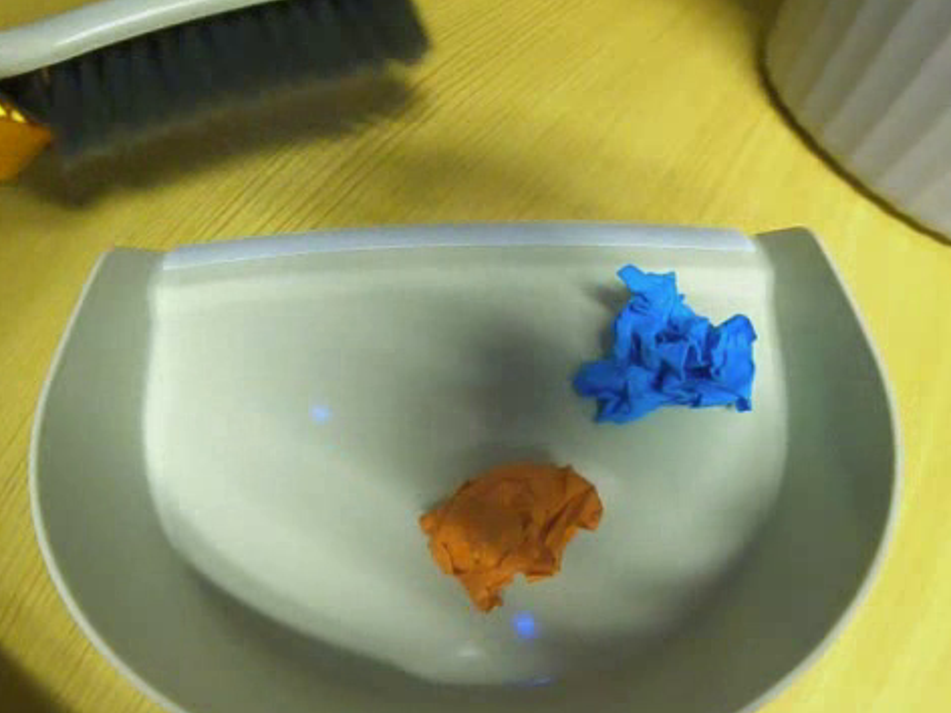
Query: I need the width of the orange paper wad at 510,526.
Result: Something like 5 cm.
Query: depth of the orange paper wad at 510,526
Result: It's roughly 17 cm from the lens.
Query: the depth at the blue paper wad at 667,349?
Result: About 17 cm.
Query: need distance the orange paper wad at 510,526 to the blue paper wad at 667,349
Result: Somewhere around 7 cm.
